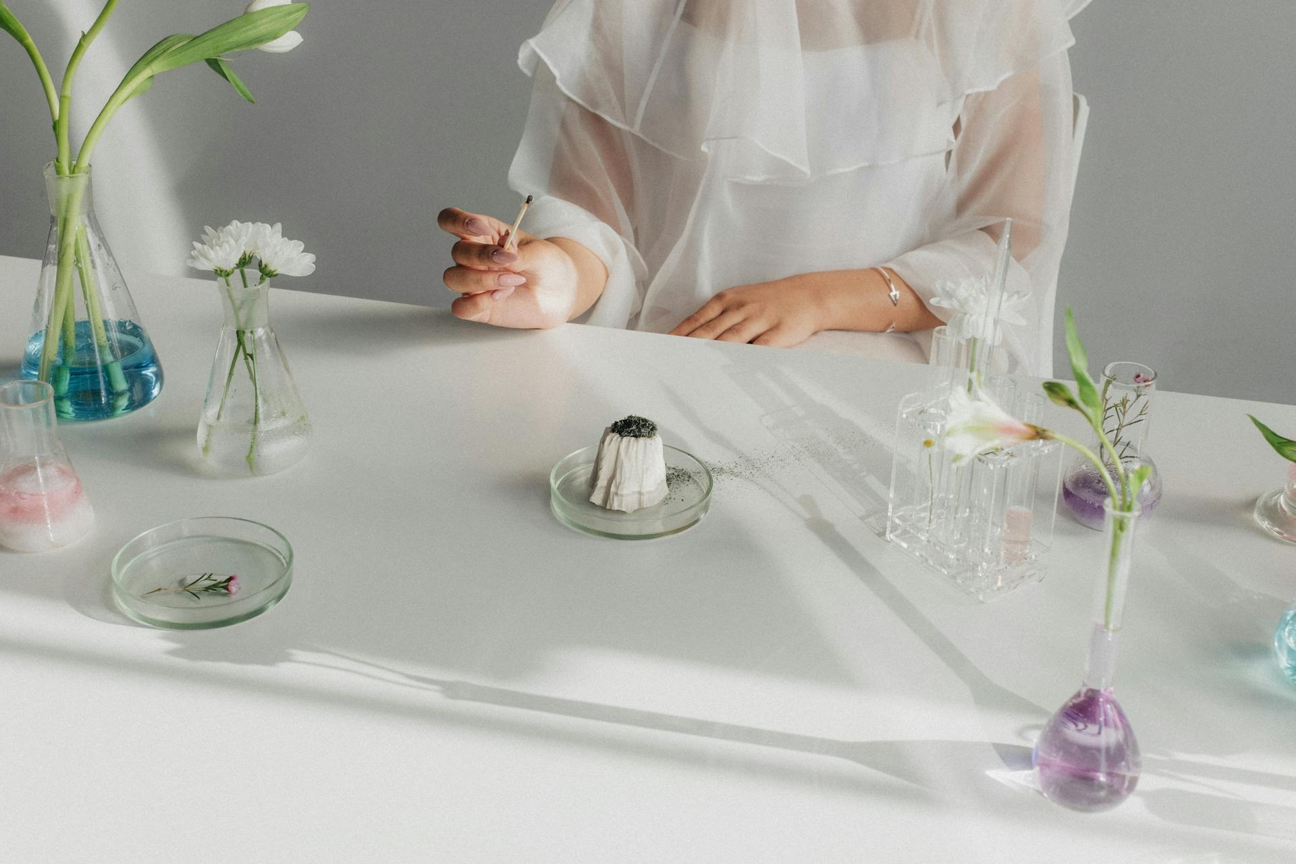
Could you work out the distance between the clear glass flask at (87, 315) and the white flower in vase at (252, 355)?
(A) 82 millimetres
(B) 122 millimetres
(B) 122 millimetres
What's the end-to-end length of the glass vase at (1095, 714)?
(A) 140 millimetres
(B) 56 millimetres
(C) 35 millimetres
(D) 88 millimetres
(A) 140 millimetres
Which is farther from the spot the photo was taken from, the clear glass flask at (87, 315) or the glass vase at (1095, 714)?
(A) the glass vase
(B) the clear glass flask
(B) the clear glass flask
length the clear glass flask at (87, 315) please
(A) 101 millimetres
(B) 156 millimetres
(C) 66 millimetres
(B) 156 millimetres
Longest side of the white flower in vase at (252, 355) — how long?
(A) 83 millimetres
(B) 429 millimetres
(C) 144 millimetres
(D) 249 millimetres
(C) 144 millimetres
